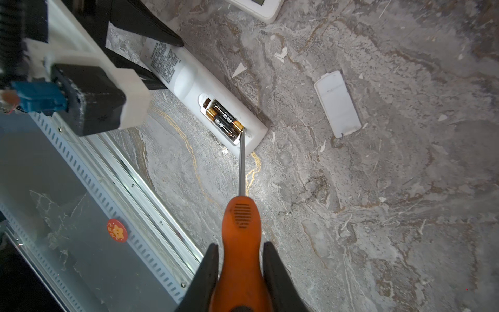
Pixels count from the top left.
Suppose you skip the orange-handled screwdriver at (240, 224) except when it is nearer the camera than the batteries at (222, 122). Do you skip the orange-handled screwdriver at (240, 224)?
No

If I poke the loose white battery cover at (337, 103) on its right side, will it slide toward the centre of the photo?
Yes

